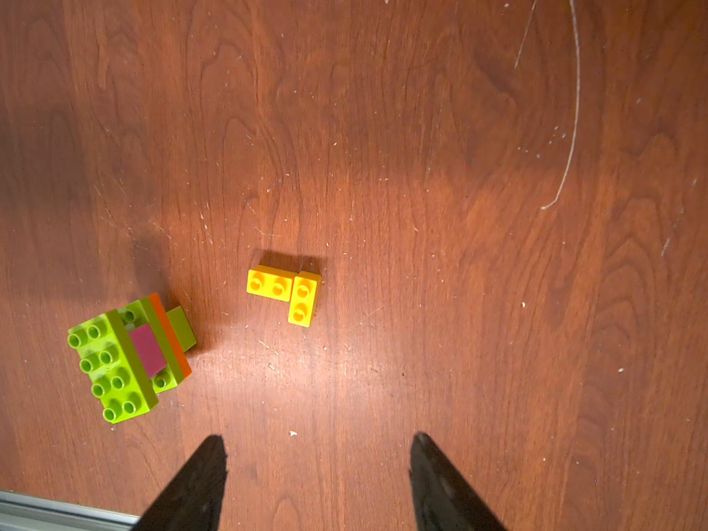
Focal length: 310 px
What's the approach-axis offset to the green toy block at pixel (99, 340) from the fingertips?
Estimated 9.3 centimeters.
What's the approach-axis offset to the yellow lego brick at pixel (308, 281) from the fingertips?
Estimated 12.4 centimeters.
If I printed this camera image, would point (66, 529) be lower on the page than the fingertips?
Yes.
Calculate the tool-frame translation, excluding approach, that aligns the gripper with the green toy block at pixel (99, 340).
Move 13.8 centimeters left and 3.3 centimeters down.
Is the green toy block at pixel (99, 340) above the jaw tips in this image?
Yes.
